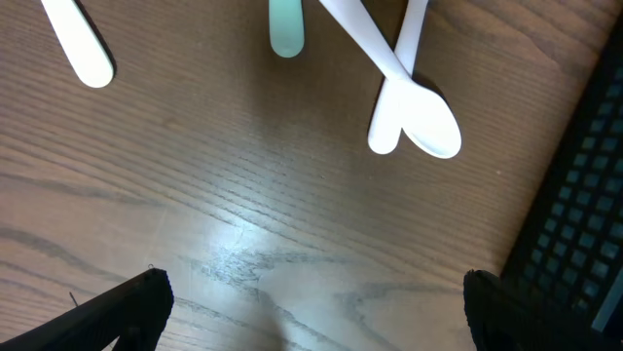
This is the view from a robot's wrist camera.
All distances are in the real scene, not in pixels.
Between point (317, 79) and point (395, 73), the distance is 5.3 cm.
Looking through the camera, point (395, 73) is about 21.2 cm away.
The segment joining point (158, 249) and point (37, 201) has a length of 8.8 cm.
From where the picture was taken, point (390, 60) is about 21.1 cm away.
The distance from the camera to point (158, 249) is 23.2 cm.
